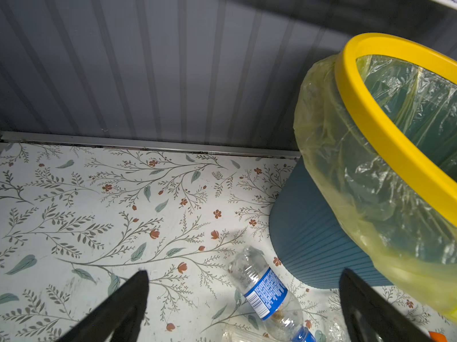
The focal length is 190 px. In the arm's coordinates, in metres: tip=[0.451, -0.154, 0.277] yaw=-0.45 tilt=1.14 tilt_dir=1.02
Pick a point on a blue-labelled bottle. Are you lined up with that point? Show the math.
Blue-labelled bottle: at (274, 303)
Spot straight below the gripper: (203, 317)
Gap right in the picture ≈ 0.094 m
Gap up in the picture ≈ 0.013 m
Picture right, in the arm's axes = (cos(yaw), sin(yaw)) = (cos(-0.45), sin(-0.45)) = (0.900, -0.435)
Picture up, in the arm's axes = (-sin(yaw), cos(yaw)) = (0.435, 0.900)
Move = gap right · picture right + gap up · picture up = 0.094 · (0.900, -0.435) + 0.013 · (0.435, 0.900) = (0.090, -0.029) m
New position = tip + move = (0.451, -0.154) + (0.090, -0.029) = (0.541, -0.183) m
Distance to move = √(0.090² + (-0.029)²) = 0.095 m
Lined up (within 0.02 m)? 0.095 ≥ 0.02, so no
